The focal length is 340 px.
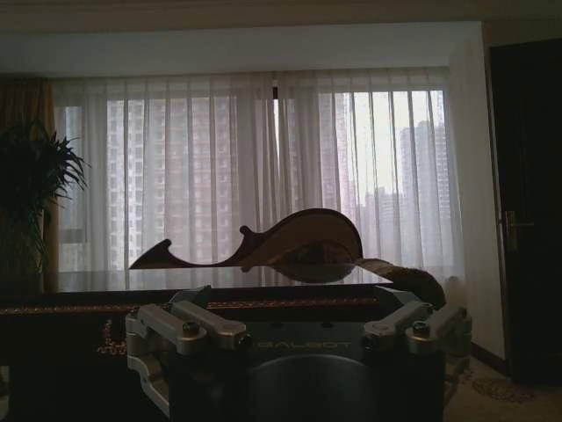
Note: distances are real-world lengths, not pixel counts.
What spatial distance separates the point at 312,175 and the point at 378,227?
0.73 m

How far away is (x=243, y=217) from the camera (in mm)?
2975

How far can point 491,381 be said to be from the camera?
1942mm

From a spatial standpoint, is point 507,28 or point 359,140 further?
point 359,140

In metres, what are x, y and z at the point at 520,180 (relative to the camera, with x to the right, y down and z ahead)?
(1.408, -0.187, 1.971)

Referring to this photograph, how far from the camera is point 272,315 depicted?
69.9 cm

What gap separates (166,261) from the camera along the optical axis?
235.8cm

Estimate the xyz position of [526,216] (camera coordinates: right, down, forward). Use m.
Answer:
(1.428, 0.021, 1.948)

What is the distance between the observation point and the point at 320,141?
303.5 centimetres

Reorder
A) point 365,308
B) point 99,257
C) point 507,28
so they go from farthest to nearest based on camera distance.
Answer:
point 99,257
point 507,28
point 365,308

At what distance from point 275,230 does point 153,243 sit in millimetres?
1201

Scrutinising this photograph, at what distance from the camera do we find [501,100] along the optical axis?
6.597 feet

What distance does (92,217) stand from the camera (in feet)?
9.77

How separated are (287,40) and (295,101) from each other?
730 mm

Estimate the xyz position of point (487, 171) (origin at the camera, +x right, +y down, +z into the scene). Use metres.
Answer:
(1.323, -0.259, 2.142)

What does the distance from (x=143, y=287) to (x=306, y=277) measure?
1.232 feet

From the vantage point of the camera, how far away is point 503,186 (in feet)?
6.52

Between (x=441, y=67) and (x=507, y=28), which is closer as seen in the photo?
(x=507, y=28)

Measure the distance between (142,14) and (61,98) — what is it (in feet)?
4.72

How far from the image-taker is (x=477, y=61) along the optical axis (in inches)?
87.21

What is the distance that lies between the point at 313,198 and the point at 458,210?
1.29m

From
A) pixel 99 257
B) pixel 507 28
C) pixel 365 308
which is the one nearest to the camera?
pixel 365 308
